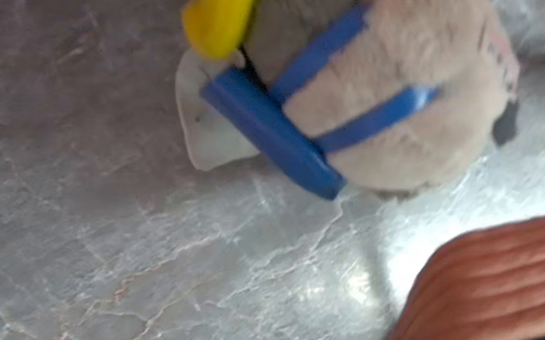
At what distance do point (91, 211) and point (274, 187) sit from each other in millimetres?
58

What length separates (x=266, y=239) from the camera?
156 millimetres

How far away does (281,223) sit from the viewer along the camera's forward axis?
15.3 centimetres

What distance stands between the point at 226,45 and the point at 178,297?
0.324 feet

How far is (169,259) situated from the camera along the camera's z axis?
0.163 m

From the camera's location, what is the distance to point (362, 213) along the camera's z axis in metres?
0.147

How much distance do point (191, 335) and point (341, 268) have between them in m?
0.057

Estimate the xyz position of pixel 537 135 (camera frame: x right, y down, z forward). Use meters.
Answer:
(0.090, -0.010, 0.129)

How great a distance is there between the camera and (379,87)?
82mm

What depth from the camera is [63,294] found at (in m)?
0.172

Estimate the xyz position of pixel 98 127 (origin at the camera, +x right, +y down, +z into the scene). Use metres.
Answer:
(-0.051, -0.013, 0.153)

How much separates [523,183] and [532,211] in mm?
11

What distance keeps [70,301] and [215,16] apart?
0.119 metres

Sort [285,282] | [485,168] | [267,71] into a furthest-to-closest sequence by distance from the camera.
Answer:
[285,282], [485,168], [267,71]

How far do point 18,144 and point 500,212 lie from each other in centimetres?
15.7

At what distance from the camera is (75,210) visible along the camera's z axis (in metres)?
0.162

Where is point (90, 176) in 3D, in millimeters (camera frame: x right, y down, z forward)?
(-54, 1, 158)

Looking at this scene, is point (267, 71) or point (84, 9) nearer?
point (267, 71)

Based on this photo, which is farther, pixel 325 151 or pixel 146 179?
pixel 146 179

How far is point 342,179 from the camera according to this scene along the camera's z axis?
4.17 inches

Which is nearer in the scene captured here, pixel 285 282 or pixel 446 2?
pixel 446 2

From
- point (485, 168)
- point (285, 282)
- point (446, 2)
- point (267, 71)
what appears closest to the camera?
point (446, 2)

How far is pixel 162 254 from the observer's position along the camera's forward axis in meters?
0.163
